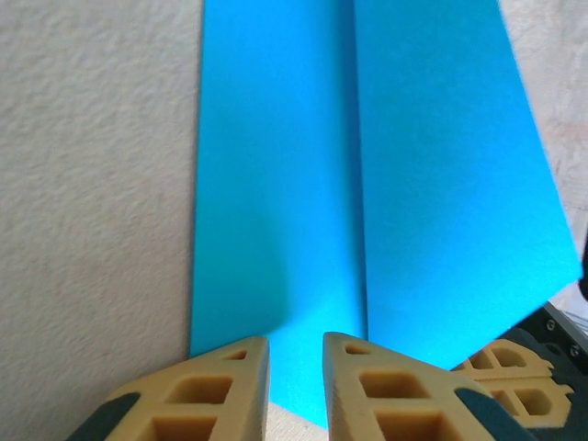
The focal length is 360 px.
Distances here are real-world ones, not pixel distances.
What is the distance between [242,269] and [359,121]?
4.8 centimetres

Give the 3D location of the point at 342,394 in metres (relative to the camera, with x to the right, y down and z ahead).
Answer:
(0.009, 0.031, 0.063)

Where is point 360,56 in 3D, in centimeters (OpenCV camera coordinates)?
(1.7, -3.9, 8.6)

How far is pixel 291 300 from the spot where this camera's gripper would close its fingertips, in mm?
12

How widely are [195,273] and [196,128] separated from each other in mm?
30

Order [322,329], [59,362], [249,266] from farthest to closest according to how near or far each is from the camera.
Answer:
[322,329] > [249,266] > [59,362]

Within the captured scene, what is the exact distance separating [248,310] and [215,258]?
0.018 metres

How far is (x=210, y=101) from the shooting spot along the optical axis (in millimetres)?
67

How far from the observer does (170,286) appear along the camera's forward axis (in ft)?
0.241

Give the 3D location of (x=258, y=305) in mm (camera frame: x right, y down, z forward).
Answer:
(-8, 22, 89)

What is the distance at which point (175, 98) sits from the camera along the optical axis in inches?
2.46

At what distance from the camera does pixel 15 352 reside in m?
0.058

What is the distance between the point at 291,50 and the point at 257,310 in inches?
2.38

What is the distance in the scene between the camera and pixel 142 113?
0.196 feet

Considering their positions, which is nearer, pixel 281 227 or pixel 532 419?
pixel 281 227

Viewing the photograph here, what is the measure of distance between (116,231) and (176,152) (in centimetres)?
1.8

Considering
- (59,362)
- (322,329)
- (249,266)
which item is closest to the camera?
(59,362)

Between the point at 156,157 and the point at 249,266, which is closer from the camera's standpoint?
the point at 156,157

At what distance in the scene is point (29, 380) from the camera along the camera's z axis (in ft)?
0.199

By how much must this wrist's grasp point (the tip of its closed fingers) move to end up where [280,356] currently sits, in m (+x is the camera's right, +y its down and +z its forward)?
(-0.003, 0.004, 0.005)

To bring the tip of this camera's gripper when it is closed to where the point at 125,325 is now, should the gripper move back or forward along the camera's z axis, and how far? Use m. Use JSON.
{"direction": "back", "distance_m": 0.024}

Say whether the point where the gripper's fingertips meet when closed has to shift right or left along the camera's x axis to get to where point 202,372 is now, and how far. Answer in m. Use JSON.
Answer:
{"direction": "left", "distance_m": 0.018}

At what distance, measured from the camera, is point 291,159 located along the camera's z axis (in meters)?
0.084

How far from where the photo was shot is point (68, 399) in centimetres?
6.6

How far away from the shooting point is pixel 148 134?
0.201 feet

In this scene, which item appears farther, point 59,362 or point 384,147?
point 384,147
